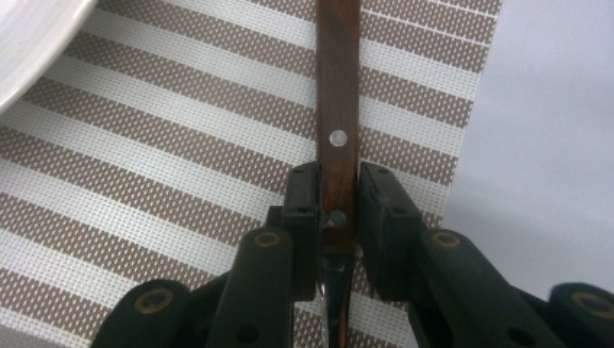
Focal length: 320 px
* **the brown-and-white striped woven placemat located at (165, 166) camera range:** 114 mm
* **closest between the surface at (342, 283) and the surface at (491, 241):** the surface at (342, 283)
* **Euclidean the surface at (468, 108)–the brown-and-white striped woven placemat located at (165, 166):** 113 mm
* **distance camera to the surface at (158, 86):** 119 mm
* **the surface at (414, 108) depth from viewpoint:** 116 mm
* **the surface at (74, 222) depth from viewpoint:** 111 mm
